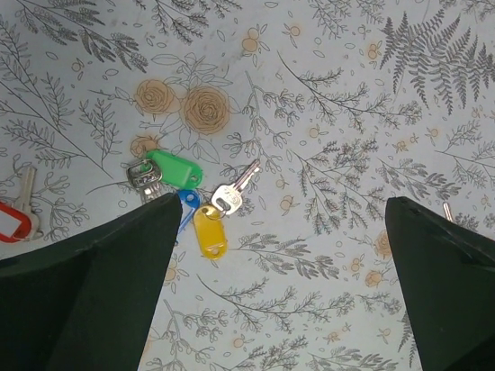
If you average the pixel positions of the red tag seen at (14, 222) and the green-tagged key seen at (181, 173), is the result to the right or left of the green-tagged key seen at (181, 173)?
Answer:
left
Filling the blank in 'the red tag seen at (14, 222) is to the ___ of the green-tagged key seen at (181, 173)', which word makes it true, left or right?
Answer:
left
